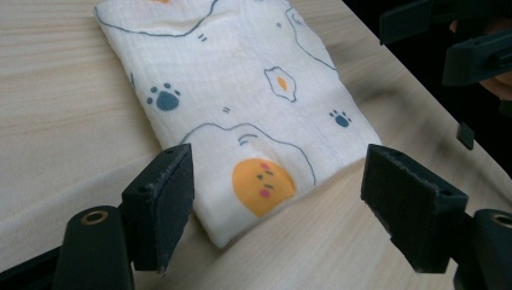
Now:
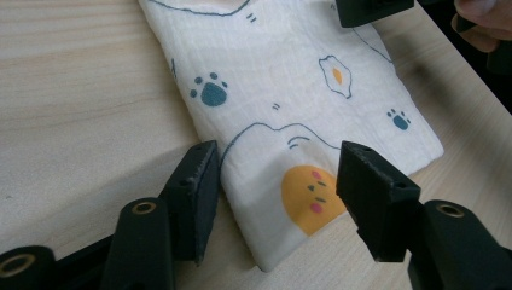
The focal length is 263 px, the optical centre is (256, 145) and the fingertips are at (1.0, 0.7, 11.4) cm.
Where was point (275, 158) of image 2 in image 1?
[226, 153]
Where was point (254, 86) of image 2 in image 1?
[205, 93]
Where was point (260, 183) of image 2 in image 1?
[211, 173]
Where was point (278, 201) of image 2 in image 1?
[229, 188]
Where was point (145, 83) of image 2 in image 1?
[109, 96]
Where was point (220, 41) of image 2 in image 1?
[174, 57]
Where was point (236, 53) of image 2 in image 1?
[188, 67]
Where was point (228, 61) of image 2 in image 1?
[181, 73]
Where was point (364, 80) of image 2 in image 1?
[307, 86]
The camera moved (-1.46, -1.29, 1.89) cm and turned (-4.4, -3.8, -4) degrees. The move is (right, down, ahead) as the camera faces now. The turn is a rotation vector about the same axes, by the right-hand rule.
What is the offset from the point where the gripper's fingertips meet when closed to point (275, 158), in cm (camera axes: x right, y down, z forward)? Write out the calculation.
Match in image 1: (226, 153)
Lens distortion: small
With the camera's turn undone = (226, 153) rotated by (4.4, 3.8, 4) degrees = (244, 131)
Shift in x = 244 − 275 = -31 px
Pixels from centre = 244 − 256 = -12 px
Depth = (focal length × move right − pixels from centre × move ahead) ÷ shift = (263 × (-1.46) − (-12) × 1.89) ÷ (-31) = (-383.98 − (-22.68)) ÷ (-31) = -361.3 ÷ (-31) = 11.7 cm
Right of the camera = (x − centre x) × depth ÷ focal length = (275 − 256) × 11.7 ÷ 263 = 0.8 cm
Down from the camera = (y − centre y) × depth ÷ focal length = (158 − 145) × 11.7 ÷ 263 = 0.6 cm
Offset = (right, down, depth) − fingertips = (0.8, 0.6, 11.7) − (1.0, 0.7, 11.4) = (-0.2, -0.1, 0.3) cm
Between the fingers? yes
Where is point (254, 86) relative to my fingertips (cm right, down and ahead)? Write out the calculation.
Match in image 1: (205, 93)
Lens distortion: small
With the camera's turn undone = (205, 93) rotated by (4.4, 3.8, 4) degrees = (227, 69)
Shift in x = 227 − 254 = -27 px
Pixels from centre = 227 − 256 = -29 px
Depth = (focal length × move right − pixels from centre × move ahead) ÷ shift = (263 × (-1.46) − (-29) × 1.89) ÷ (-27) = (-383.98 − (-54.81)) ÷ (-27) = -329.17 ÷ (-27) = 12.2 cm
Right of the camera = (x − centre x) × depth ÷ focal length = (254 − 256) × 12.2 ÷ 263 = -0.1 cm
Down from the camera = (y − centre y) × depth ÷ focal length = (86 − 145) × 12.2 ÷ 263 = -2.7 cm
Offset = (right, down, depth) − fingertips = (-0.1, -2.7, 12.2) − (1.0, 0.7, 11.4) = (-1.1, -3.4, 0.8) cm
Between the fingers? no
